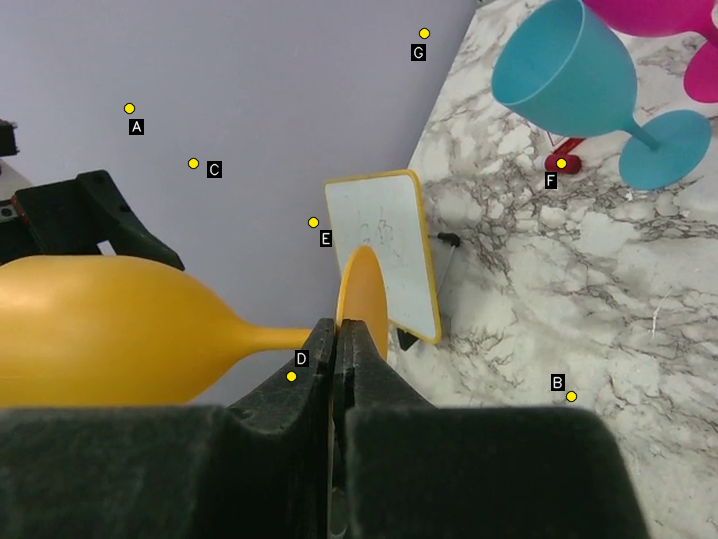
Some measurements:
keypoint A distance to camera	67.7 centimetres
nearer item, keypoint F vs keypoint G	Keypoint F
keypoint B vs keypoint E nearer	Keypoint B
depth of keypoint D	9.3 centimetres
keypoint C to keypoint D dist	71.4 centimetres
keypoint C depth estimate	72.7 centimetres
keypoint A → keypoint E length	34.6 centimetres
